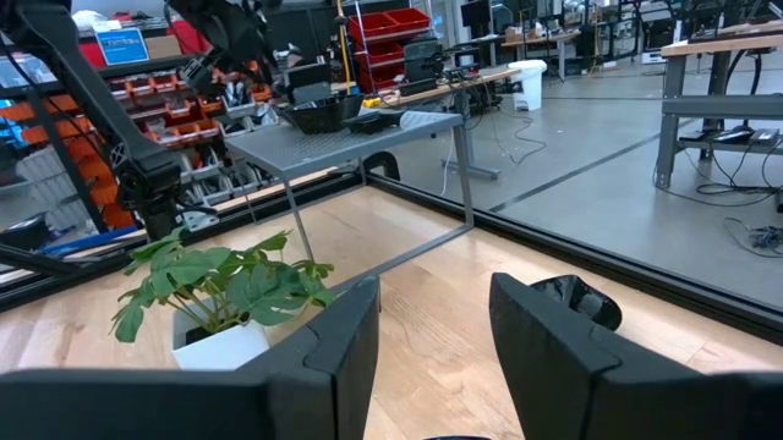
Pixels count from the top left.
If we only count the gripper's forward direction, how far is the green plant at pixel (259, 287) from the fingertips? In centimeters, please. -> 16.7
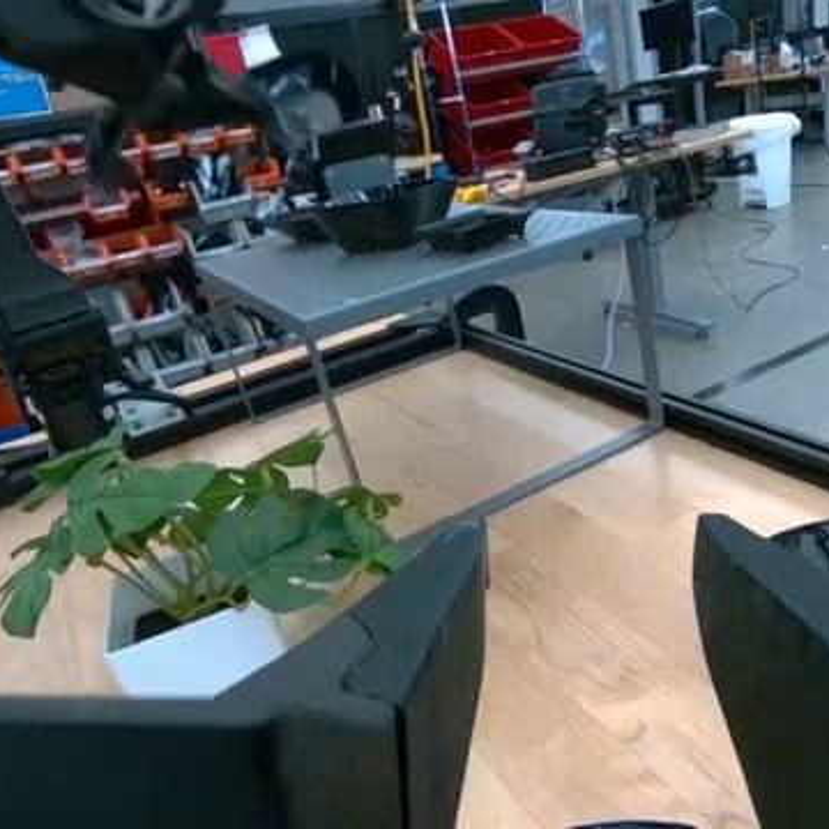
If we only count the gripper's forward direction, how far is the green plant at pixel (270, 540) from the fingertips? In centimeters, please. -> 16.9
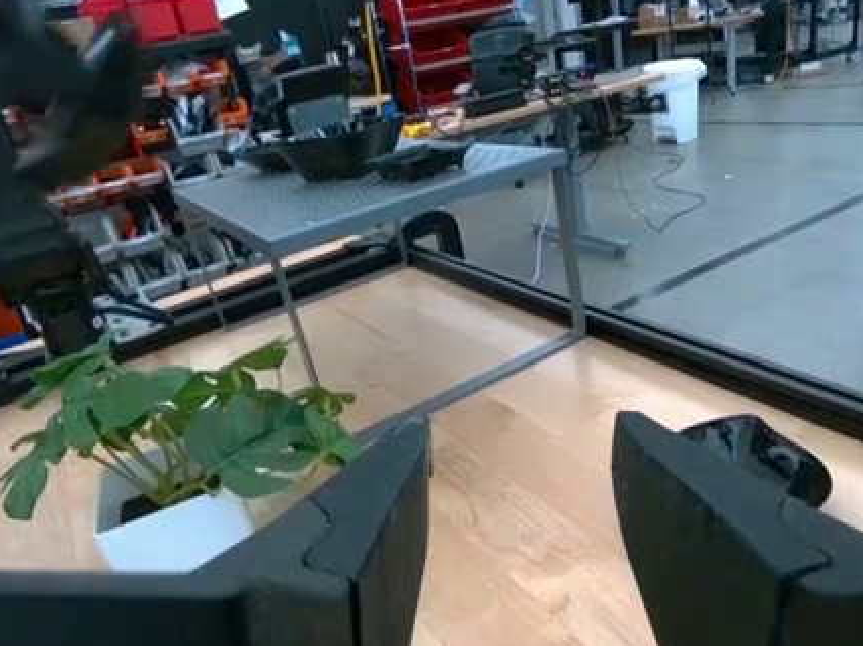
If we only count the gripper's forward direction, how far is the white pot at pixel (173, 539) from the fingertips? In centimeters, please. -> 17.1
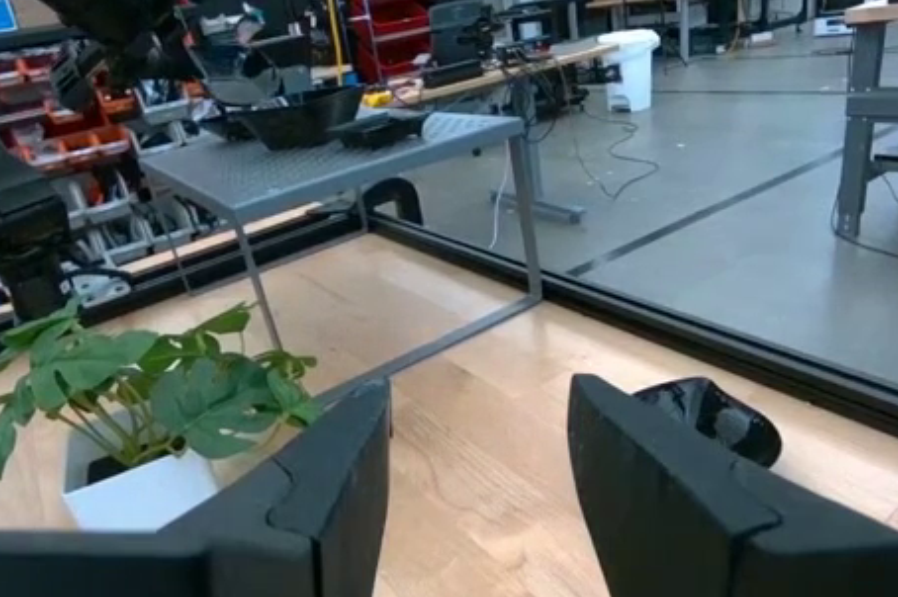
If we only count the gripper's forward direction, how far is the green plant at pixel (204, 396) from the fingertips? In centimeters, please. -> 16.9
